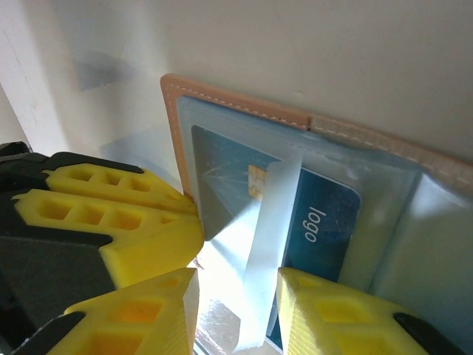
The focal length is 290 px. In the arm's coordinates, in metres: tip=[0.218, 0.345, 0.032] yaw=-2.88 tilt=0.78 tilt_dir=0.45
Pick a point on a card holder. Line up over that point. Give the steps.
Card holder: at (408, 254)
Spot straight below the gripper: (255, 267)
Offset right in the picture ≈ 0.037 m
Offset up in the picture ≈ 0.030 m
Picture right, in the arm's axes = (cos(yaw), sin(yaw)) = (cos(-2.88), sin(-2.88)) = (-0.966, -0.259)
Picture up, in the arm's axes = (-sin(yaw), cos(yaw)) = (0.259, -0.966)
Move = offset right * picture right + offset up * picture up = 0.037 * (-0.966, -0.259) + 0.030 * (0.259, -0.966) = (-0.028, -0.039) m
New position = tip + move = (0.218, 0.345) + (-0.028, -0.039) = (0.190, 0.306) m
Distance to move = sqrt((-0.028)^2 + (-0.039)^2) = 0.048 m
Lined up before moving (within 0.02 m)? 0.048 >= 0.02, so no
